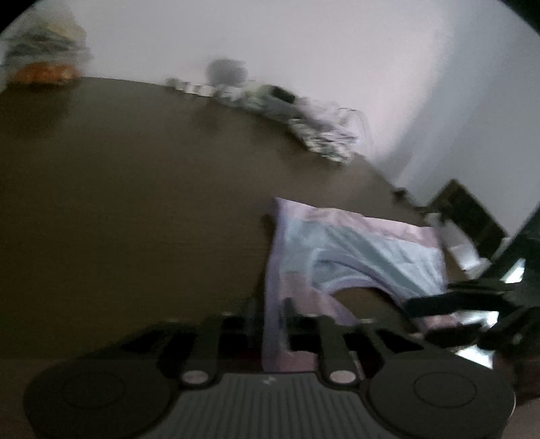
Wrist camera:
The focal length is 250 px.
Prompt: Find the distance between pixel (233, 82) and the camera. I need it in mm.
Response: 568 mm or so.

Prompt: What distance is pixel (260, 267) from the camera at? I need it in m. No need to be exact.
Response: Depth: 0.23 m.

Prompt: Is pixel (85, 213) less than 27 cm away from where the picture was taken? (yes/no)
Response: yes

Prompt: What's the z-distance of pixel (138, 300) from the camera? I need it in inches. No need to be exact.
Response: Around 6 in.

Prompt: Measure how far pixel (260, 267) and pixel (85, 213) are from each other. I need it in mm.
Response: 168 mm or so.

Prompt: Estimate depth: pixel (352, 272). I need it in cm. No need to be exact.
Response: Depth: 27 cm.

